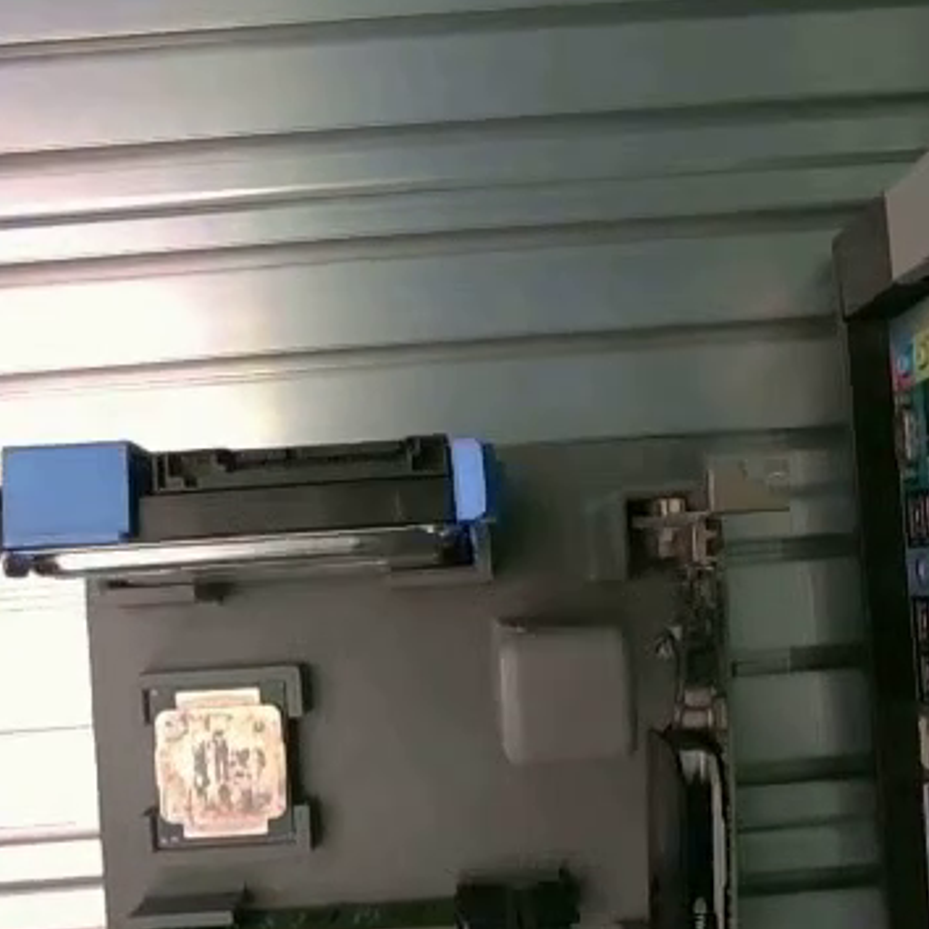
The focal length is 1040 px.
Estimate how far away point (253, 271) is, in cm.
36.9
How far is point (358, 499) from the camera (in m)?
0.22
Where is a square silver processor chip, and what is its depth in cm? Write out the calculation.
Location: (224, 783)
Edge pixels: (221, 694), (221, 835)
Size in pixels = 835 - 694 = 141 px
Physical size ≈ 4.8 cm
Distance from the camera = focal length * physical size / size in pixels = 1040 * 4.8 / 141 = 35.4 cm
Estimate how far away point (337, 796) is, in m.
0.36
